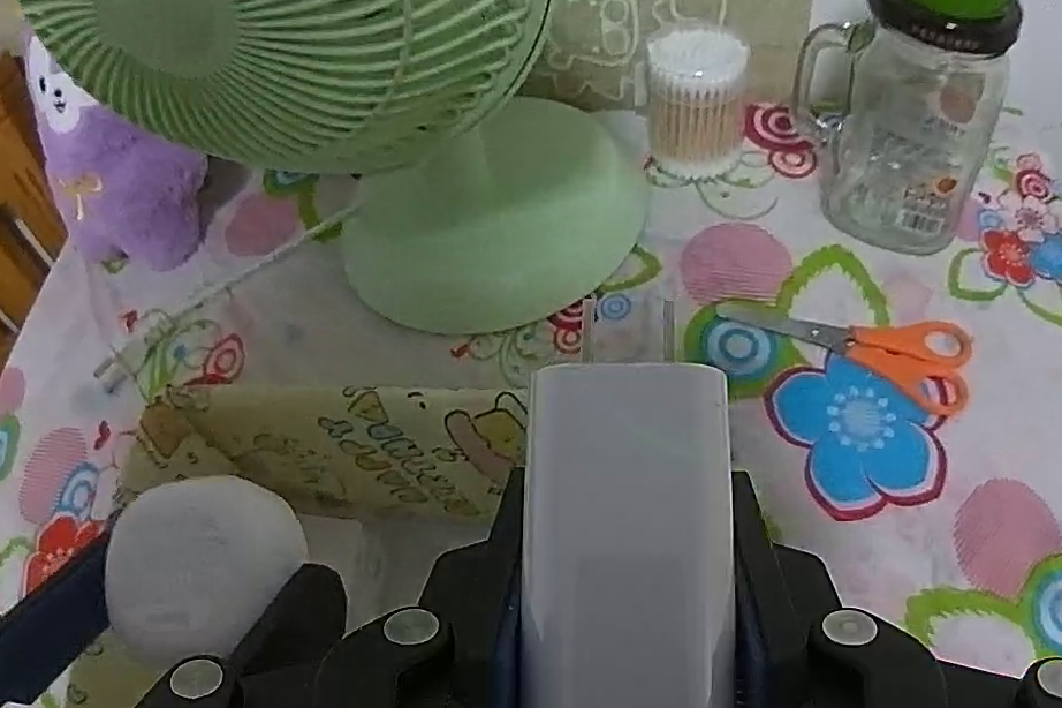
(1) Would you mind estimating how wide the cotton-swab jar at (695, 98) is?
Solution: Width-wise, the cotton-swab jar at (695, 98) comes in at 5.2 cm.
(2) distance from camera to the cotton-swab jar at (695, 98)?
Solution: The camera sees the cotton-swab jar at (695, 98) at a depth of 35.8 cm.
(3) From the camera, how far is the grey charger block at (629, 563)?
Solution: The range from the camera to the grey charger block at (629, 563) is 8.4 cm.
